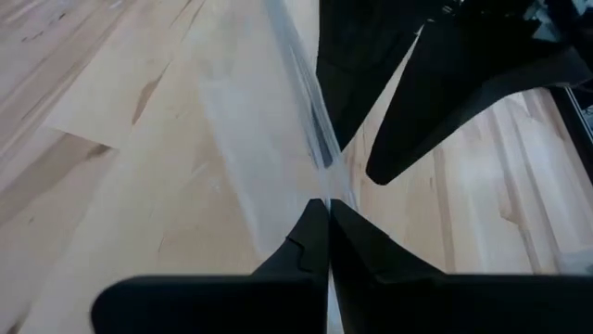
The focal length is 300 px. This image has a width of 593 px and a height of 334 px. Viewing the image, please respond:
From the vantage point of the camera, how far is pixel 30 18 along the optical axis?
0.20m

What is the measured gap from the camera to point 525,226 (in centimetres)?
33.0

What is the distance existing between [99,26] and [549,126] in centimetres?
60.8

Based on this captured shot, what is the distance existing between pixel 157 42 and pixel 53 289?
0.18 m

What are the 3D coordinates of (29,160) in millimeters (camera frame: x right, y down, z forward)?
(-147, -3, 163)

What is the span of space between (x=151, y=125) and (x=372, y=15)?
6.41 inches

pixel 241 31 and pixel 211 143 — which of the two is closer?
pixel 211 143

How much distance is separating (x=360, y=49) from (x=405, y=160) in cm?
4.9

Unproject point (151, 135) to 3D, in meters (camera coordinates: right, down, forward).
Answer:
(-0.096, -0.020, 0.198)

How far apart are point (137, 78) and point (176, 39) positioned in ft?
0.17

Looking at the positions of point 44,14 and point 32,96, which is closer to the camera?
point 32,96

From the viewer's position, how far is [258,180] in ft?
0.71

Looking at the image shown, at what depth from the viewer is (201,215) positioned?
189mm

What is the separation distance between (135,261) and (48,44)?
0.514 ft

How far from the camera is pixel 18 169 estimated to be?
15.9 centimetres

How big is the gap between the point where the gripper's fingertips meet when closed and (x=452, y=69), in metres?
0.08

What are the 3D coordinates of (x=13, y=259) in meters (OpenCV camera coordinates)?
(-0.135, 0.045, 0.142)

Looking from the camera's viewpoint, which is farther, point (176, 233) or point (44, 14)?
point (44, 14)

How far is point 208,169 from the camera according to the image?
205 millimetres

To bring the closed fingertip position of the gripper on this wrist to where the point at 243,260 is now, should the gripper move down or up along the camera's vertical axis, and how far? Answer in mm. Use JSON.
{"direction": "down", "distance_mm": 40}

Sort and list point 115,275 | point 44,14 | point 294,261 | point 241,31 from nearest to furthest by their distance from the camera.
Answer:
point 294,261
point 115,275
point 44,14
point 241,31

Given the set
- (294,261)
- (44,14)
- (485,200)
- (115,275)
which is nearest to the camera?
(294,261)

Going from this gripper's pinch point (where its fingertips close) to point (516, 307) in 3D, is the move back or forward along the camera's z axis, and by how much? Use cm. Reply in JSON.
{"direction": "back", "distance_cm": 7.5}

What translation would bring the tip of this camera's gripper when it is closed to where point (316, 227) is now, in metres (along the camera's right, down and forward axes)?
(-0.005, -0.002, -0.029)

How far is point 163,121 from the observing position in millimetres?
207

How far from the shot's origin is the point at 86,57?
204 millimetres

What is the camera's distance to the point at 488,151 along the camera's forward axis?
0.37 metres
